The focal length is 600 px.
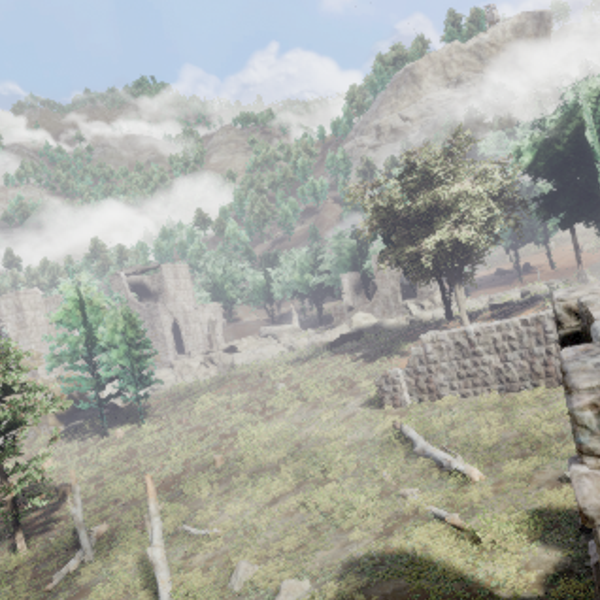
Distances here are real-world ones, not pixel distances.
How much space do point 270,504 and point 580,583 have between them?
12052 mm

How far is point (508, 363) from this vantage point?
914 inches

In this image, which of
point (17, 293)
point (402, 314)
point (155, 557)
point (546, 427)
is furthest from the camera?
point (402, 314)

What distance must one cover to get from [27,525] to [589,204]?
105 ft

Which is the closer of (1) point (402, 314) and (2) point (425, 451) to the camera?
(2) point (425, 451)

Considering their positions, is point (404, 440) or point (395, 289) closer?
point (404, 440)

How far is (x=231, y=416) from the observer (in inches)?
1282

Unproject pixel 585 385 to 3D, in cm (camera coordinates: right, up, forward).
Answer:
(137, -42, 280)

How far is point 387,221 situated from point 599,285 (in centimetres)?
2651

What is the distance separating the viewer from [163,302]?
6394 cm

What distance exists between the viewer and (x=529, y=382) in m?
22.8

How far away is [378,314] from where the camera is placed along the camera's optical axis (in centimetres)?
5796

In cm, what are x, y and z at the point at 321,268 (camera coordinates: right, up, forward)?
(287, 349, 7512)

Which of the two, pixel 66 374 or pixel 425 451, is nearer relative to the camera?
pixel 425 451

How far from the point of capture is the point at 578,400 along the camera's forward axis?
279cm

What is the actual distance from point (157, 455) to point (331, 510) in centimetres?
1545

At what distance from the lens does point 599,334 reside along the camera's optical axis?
3862 mm

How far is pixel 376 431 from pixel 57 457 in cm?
2407

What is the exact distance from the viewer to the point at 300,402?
1235 inches

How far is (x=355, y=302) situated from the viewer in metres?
68.3

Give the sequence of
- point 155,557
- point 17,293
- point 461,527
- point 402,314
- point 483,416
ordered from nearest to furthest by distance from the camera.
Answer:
point 461,527
point 155,557
point 483,416
point 17,293
point 402,314

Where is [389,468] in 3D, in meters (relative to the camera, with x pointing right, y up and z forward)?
(3.06, -5.77, 19.87)

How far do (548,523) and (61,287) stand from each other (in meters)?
33.5
